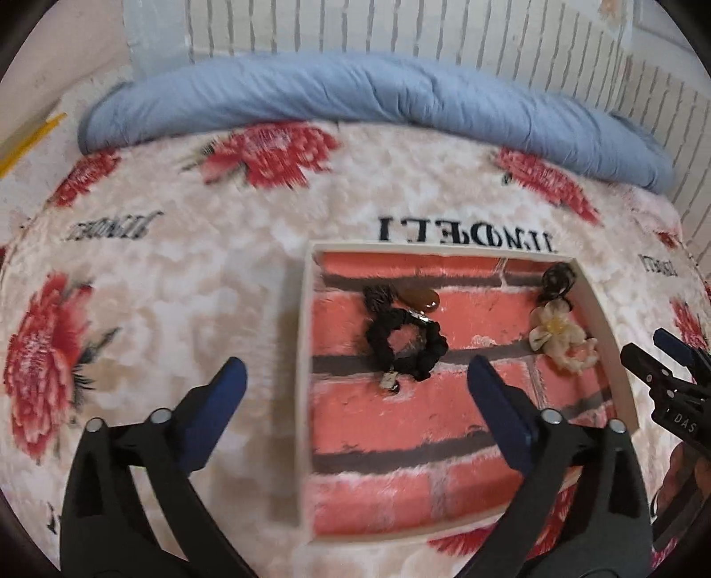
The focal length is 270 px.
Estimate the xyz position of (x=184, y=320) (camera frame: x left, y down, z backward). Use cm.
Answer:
(16.1, 3.5, -22.2)

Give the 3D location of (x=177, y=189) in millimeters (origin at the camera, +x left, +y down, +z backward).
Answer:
(288, -151, -359)

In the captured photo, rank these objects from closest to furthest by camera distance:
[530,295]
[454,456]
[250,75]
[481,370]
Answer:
[481,370] < [454,456] < [530,295] < [250,75]

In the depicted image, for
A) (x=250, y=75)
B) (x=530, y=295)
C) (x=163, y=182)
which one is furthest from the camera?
(x=250, y=75)

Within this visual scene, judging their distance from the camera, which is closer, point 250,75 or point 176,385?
point 176,385

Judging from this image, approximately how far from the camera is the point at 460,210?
0.354 metres

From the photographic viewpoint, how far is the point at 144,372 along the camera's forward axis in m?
0.184

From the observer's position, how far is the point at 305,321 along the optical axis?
201 mm

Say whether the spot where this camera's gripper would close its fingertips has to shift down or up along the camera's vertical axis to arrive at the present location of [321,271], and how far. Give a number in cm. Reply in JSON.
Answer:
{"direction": "up", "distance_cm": 4.6}

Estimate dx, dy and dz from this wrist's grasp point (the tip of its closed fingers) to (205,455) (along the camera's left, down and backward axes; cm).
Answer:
(4.9, 2.2, 6.3)

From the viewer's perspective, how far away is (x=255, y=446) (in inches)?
6.44

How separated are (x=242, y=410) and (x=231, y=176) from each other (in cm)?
34.4

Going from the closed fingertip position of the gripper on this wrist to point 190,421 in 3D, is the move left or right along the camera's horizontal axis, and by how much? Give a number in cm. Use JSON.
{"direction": "left", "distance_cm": 5.0}

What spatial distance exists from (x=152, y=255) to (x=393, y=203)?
0.319 meters

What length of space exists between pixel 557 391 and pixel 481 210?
0.265m

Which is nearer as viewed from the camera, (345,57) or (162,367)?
(162,367)

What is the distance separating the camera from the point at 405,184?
1.250 feet

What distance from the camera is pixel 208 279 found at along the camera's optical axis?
0.830 ft

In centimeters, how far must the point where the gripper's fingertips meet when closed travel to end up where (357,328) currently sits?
10.1

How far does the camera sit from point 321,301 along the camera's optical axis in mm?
246

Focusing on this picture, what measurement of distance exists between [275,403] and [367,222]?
22.4 cm

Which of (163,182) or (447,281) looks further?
(163,182)

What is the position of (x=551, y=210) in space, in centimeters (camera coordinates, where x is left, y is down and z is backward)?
(-34.8, -13.0, -38.4)

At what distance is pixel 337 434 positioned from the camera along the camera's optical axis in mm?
177

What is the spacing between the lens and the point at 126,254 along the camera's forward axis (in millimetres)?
267

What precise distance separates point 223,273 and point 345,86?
0.470 metres

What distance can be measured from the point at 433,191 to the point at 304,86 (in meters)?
0.369
